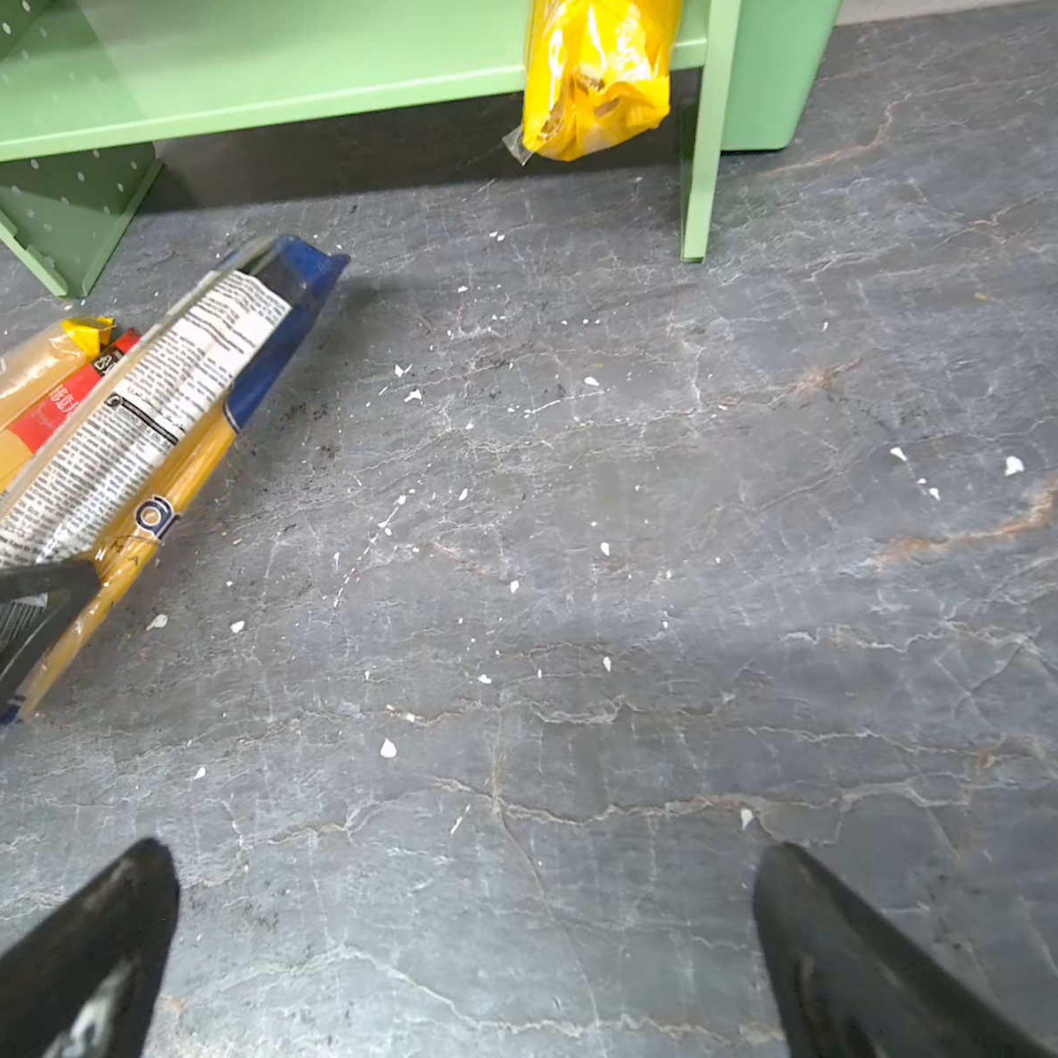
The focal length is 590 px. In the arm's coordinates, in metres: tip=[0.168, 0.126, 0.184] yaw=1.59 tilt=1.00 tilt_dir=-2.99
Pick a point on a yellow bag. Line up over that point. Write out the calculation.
Yellow bag: at (596, 94)
Spot straight below the gripper: (549, 878)
Error right in the image ≈ 0.050 m
Error up in the image ≈ 0.249 m
Image right, in the arm's axes = (cos(yaw), sin(yaw)) = (cos(1.59), sin(1.59)) = (-0.019, 1.000)
Image up, in the arm's axes = (-sin(yaw), cos(yaw)) = (-1.000, -0.019)
Move = error right × image right + error up × image up = 0.050 × (-0.019, 1.000) + 0.249 × (-1.000, -0.019) = (-0.250, 0.045) m
Goal = tip + move = (0.168, 0.126) + (-0.250, 0.045) = (-0.082, 0.171) m
Distance to move = √((-0.250)² + 0.045²) = 0.254 m
Lined up already (within 0.02 m)? 0.254 ≥ 0.02, so no
